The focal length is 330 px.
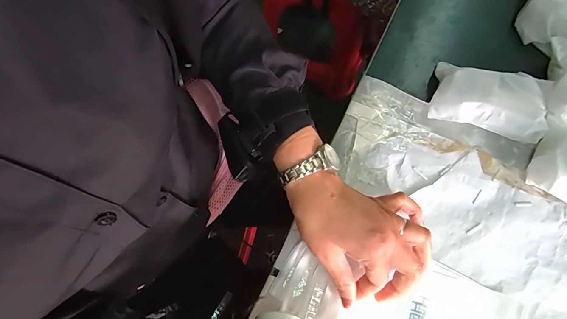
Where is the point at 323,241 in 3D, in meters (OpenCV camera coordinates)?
(0.034, 0.071, 0.286)

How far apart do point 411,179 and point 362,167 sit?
0.057 m

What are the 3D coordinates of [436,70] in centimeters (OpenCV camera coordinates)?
(18.9, -11.1, 40.8)

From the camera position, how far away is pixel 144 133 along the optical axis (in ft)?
0.604

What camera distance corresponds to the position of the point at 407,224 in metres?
0.313

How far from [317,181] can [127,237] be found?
15.3cm

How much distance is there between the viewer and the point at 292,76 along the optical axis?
323 mm

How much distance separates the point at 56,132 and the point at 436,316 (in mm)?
360

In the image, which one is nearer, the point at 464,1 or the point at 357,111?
the point at 357,111

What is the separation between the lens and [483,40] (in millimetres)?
422

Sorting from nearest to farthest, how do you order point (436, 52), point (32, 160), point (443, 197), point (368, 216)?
1. point (32, 160)
2. point (368, 216)
3. point (443, 197)
4. point (436, 52)

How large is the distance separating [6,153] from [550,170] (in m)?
0.455

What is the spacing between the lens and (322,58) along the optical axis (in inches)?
44.24

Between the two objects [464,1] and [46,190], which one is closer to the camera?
[46,190]

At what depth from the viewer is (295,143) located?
29.1 cm

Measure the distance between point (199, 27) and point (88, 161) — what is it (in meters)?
0.169

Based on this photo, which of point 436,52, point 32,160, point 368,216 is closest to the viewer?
point 32,160

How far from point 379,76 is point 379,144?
0.089 m

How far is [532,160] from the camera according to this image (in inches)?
14.45

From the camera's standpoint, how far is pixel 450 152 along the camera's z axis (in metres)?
0.380

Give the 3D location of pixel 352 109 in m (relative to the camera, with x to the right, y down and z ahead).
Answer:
(0.083, -0.061, 0.399)

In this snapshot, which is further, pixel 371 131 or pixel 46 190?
pixel 371 131

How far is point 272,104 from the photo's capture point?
304 mm
